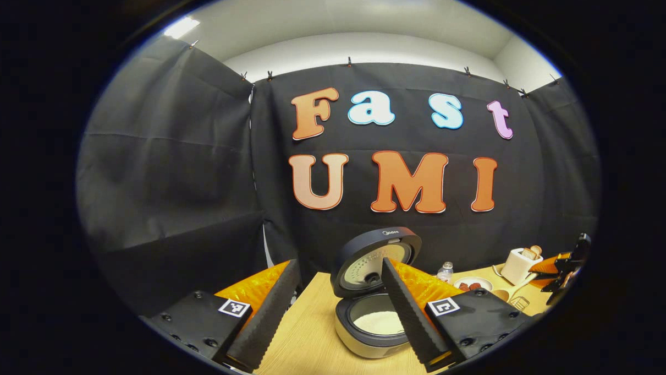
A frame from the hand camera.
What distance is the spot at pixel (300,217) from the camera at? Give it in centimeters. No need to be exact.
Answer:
91 cm
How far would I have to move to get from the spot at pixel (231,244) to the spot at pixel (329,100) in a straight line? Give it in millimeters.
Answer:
941 mm
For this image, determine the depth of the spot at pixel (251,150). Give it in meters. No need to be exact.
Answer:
0.93 m
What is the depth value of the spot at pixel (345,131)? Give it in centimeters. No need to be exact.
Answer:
79 cm
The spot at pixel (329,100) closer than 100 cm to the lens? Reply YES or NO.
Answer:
YES
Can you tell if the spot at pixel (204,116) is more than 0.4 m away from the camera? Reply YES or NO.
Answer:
YES
